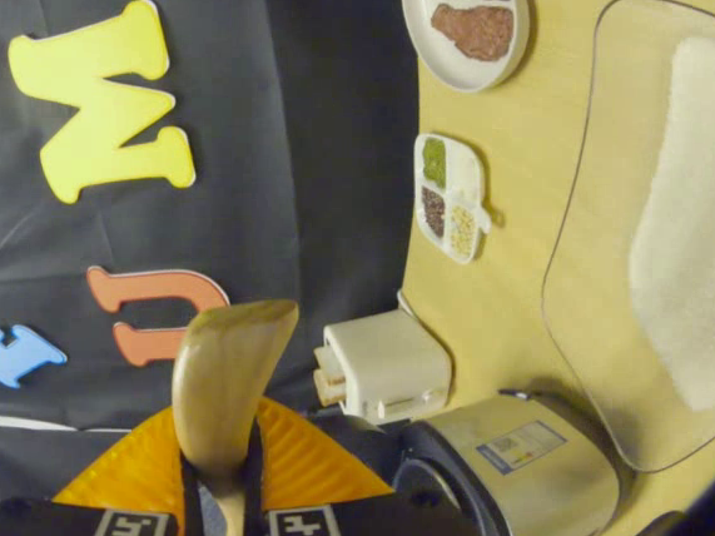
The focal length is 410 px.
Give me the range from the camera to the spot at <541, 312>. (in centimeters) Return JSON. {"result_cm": 39.1}
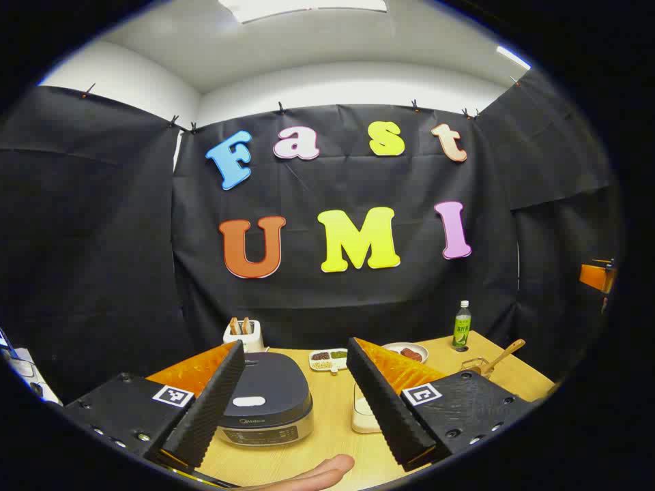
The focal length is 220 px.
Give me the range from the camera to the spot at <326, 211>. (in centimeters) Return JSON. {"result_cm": 90.8}
